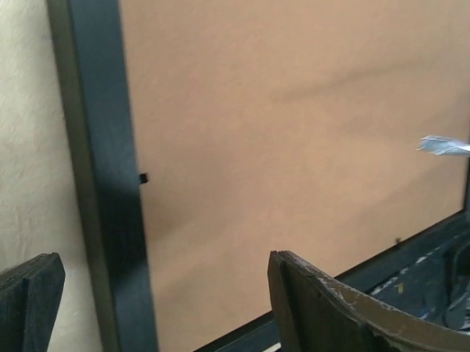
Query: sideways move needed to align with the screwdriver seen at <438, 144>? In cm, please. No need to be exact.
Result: right: 12
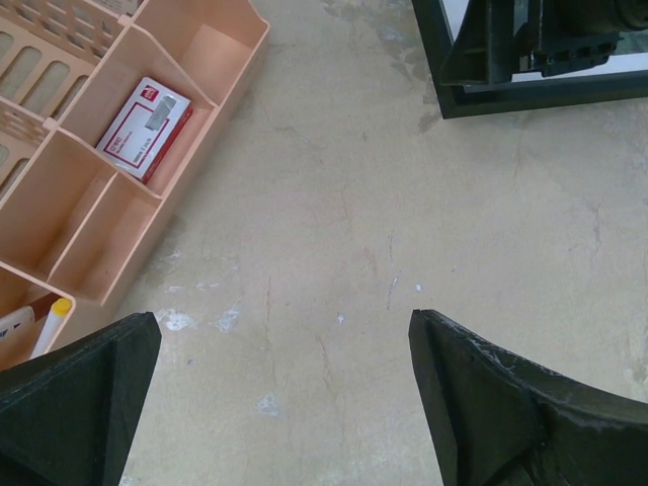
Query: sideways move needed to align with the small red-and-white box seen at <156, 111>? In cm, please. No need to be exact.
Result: left: 10
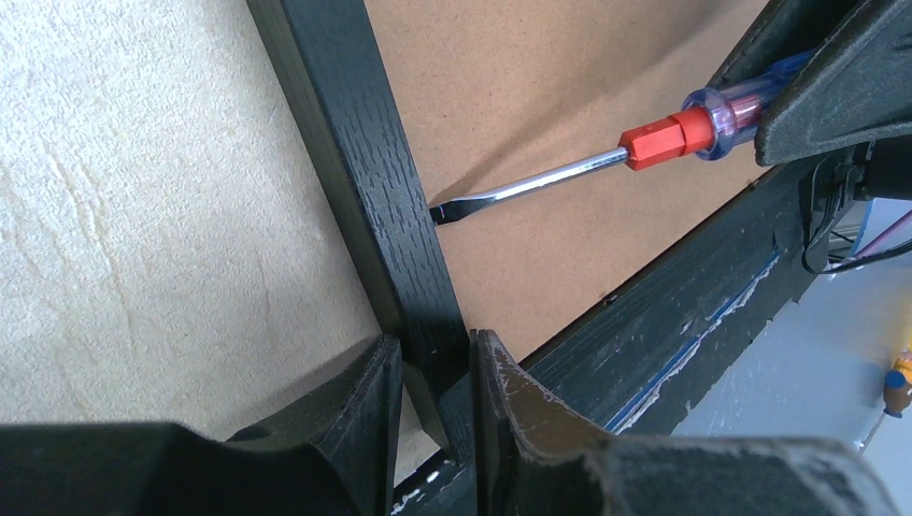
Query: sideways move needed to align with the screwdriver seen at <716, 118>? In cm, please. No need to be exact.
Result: right: 8
